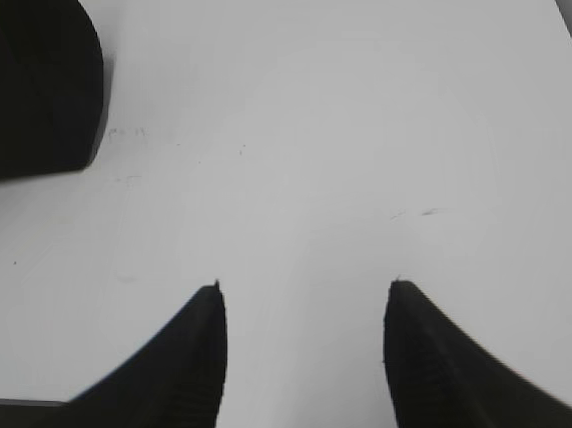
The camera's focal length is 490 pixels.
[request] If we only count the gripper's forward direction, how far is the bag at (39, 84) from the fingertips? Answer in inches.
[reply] 10.8 in.
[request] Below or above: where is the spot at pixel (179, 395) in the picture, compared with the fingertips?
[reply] Below.
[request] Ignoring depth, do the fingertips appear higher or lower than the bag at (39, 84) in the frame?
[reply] Lower.
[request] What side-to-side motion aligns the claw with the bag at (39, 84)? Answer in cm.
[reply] Left by 18.9 cm.
